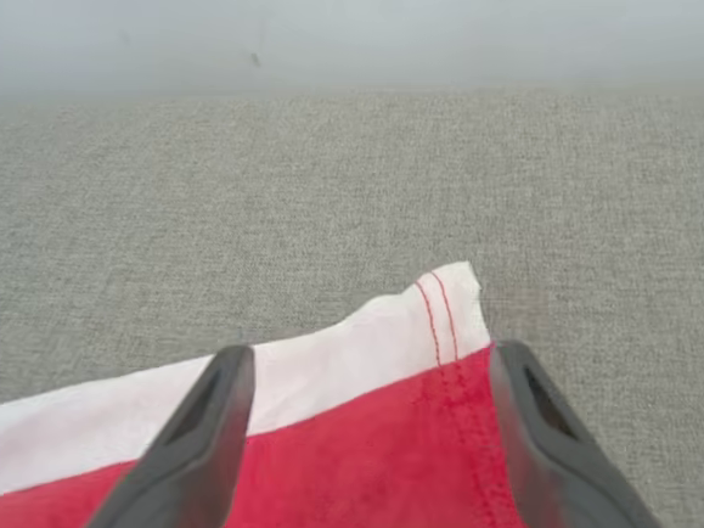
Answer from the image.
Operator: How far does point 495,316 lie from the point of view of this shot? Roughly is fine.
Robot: 18 centimeters.
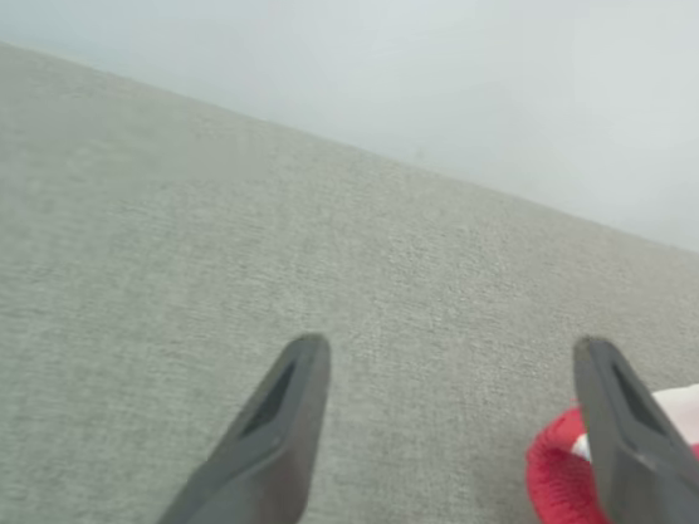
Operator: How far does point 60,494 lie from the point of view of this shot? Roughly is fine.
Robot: 15 centimeters.
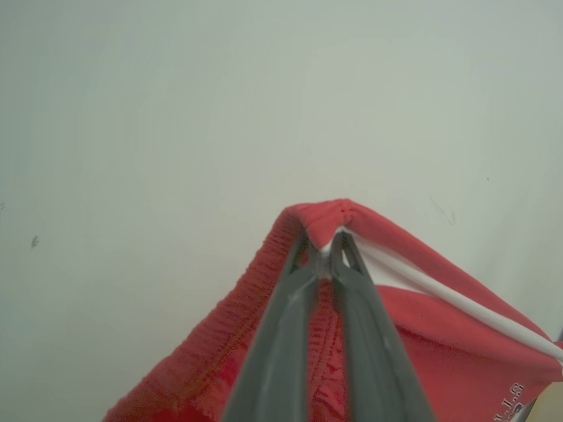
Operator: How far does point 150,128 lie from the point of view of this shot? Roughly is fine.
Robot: 32 centimeters.
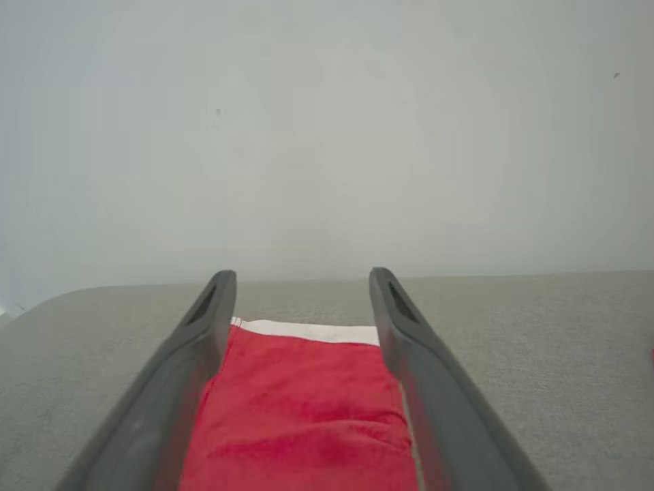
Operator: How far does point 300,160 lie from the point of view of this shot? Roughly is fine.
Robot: 58 centimeters.
